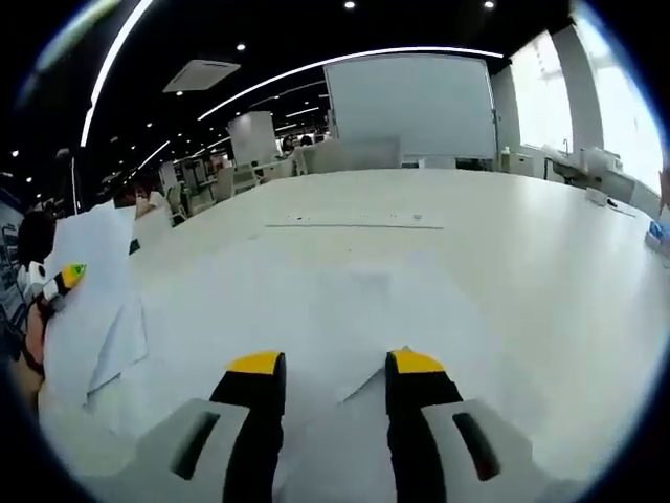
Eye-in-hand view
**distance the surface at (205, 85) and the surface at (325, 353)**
The actual distance between the surface at (205, 85) and the surface at (325, 353) is close to 411.1cm.

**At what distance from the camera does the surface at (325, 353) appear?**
Along the camera's viewing axis, the surface at (325, 353) is 13.6cm out.

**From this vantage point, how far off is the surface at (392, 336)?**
The distance between the lens and the surface at (392, 336) is 14.0cm.

